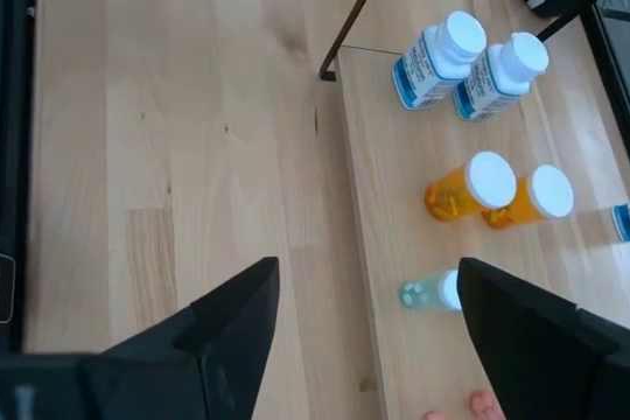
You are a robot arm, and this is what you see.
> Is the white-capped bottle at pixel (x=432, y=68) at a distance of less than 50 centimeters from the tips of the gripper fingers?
Yes.
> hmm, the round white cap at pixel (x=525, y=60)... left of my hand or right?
Right.
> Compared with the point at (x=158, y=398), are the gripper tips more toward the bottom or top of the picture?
Top.
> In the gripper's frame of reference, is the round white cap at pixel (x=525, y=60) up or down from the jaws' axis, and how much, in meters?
0.06 meters up.
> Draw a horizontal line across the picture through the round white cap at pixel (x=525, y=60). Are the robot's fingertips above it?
No.
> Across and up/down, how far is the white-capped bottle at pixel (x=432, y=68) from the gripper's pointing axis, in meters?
0.07 meters right and 0.05 meters up.
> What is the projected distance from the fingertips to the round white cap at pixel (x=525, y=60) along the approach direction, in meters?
0.25 meters.
